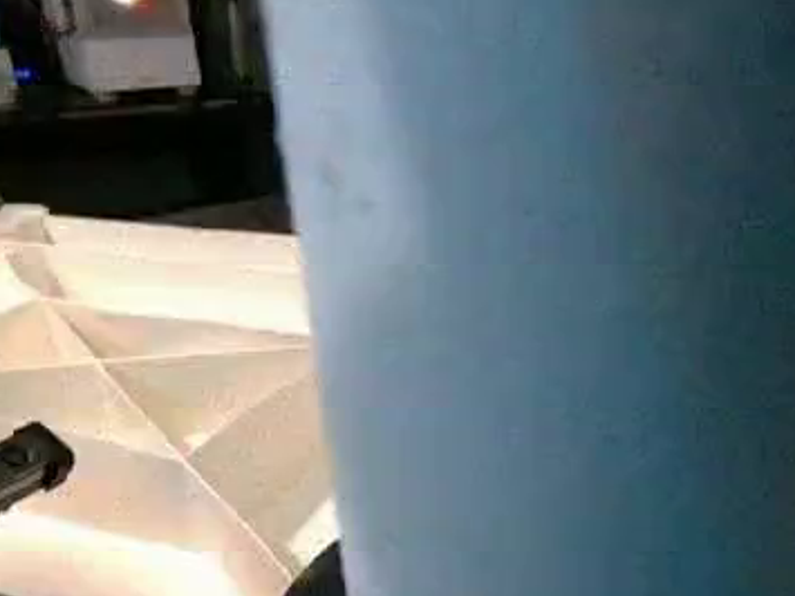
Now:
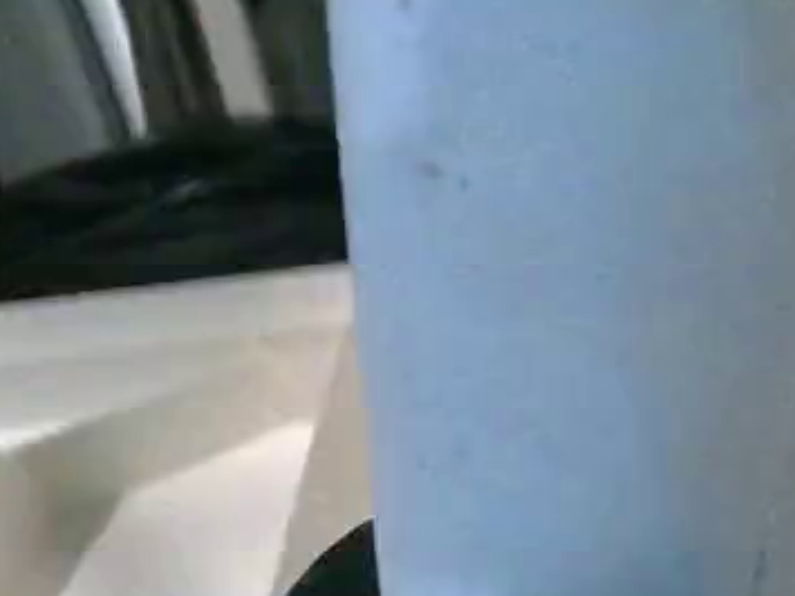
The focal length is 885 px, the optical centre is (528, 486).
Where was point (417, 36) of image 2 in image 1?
moved
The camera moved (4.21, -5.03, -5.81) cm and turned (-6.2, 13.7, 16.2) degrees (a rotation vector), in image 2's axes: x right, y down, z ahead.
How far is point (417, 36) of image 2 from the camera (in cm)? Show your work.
Same point in image 1: it moved, so can't triangulate
Depth by eye ≈ 4.7 cm
